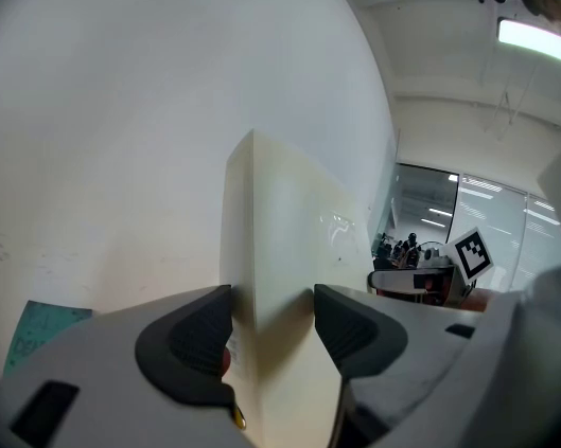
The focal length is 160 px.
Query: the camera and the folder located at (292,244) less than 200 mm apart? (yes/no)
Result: yes
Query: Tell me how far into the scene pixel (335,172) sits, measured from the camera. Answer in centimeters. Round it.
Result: ~74 cm
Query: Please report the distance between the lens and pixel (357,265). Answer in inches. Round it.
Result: ~7 in
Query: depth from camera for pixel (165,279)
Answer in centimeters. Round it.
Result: ~33 cm
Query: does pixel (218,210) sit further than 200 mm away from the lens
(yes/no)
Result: yes
